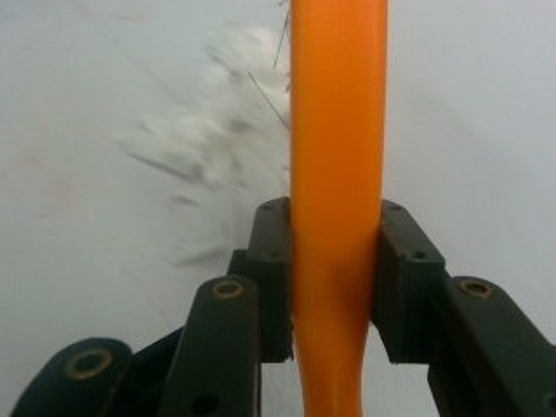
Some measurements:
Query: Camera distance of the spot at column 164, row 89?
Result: 25.4 centimeters
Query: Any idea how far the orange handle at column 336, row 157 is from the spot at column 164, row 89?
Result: 20.3 centimeters
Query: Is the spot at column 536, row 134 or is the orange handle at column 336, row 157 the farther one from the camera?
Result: the spot at column 536, row 134
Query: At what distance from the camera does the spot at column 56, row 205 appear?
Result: 22.3 centimeters
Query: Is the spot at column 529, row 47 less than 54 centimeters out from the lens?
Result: yes
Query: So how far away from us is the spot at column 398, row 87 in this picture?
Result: 24.9 centimeters
